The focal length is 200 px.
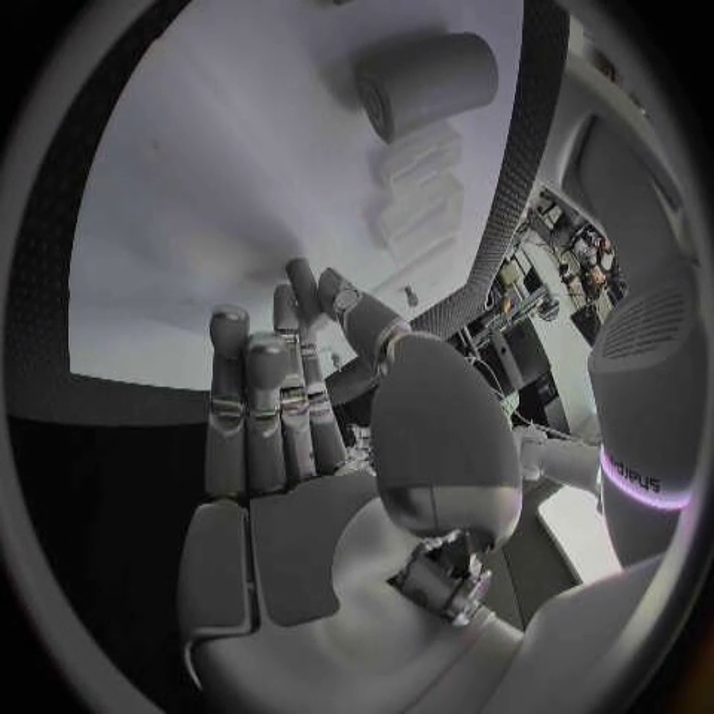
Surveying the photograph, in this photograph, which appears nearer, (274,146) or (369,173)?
(274,146)

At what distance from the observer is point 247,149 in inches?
2.49

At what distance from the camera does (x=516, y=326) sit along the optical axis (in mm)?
1103

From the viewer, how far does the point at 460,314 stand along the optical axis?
499 mm

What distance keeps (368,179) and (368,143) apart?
0.80 inches

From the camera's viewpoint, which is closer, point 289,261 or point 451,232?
point 289,261

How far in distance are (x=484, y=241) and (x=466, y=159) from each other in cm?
16.0

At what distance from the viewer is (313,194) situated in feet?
0.326

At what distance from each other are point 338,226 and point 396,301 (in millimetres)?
140

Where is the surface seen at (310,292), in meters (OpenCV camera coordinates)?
(-0.024, -0.030, 0.112)

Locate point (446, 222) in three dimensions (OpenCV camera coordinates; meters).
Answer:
(0.091, -0.102, 0.161)

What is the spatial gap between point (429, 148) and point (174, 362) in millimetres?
246

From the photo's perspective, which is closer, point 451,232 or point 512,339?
point 451,232

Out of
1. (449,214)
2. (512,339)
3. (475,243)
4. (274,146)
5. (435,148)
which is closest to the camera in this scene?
(274,146)

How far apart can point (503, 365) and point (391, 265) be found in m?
1.319

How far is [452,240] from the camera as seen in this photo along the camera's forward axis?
7.49 inches

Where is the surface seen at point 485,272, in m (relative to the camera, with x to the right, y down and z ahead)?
(0.271, -0.135, 0.338)

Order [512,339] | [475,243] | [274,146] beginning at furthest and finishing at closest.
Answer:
[512,339], [475,243], [274,146]

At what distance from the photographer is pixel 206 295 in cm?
10.6

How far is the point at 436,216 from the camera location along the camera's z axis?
15.2cm

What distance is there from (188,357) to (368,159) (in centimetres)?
19.5

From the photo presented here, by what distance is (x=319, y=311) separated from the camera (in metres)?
0.111

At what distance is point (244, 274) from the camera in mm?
111
